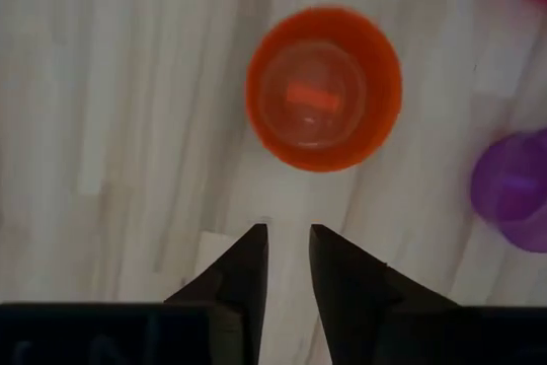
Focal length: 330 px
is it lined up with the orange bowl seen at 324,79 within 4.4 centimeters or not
no
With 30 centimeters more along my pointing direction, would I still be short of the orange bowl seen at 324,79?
no
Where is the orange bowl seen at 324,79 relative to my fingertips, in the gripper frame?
right by 0.040 meters, up by 0.045 meters and forward by 0.196 meters
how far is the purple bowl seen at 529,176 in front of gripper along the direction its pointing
roughly 0.217 meters
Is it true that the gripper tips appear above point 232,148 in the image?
no
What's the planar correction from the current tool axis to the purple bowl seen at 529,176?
right by 0.257 meters and down by 0.048 meters
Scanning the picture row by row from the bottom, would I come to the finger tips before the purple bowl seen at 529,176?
yes
